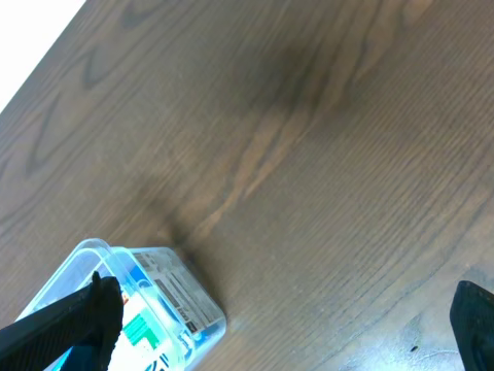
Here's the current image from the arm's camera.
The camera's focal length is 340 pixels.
Is the container at (173, 318) on the gripper's right or left side?
Answer: Left.
If the gripper moves 7 cm in the direction it points, is it still short of the container at (173, 318), or not?
Answer: yes
The container at (173, 318): how far above or below the gripper axis, as the wrist camera sees it? A rough figure will do.
Answer: Go 14 cm down.
